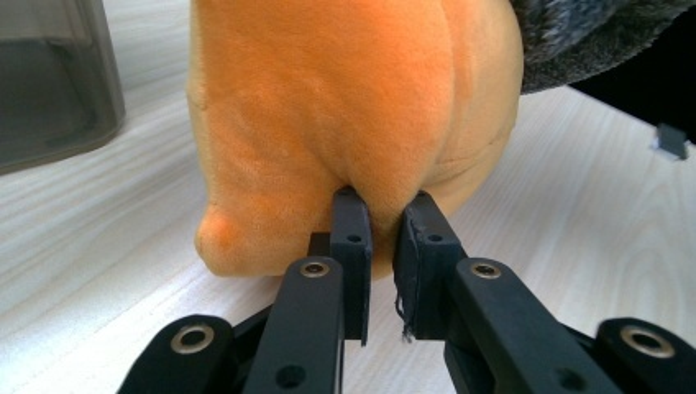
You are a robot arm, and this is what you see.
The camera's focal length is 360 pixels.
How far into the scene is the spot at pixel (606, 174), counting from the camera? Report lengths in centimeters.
~25.0 centimeters

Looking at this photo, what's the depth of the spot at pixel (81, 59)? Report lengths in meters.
~0.149 meters

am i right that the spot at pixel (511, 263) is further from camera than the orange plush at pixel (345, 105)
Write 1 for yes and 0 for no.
1

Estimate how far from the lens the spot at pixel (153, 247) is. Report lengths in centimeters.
~15.1 centimeters

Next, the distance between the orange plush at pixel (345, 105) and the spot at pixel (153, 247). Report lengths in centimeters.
~10.8 centimeters

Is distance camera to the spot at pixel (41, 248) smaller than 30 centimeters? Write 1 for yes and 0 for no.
1

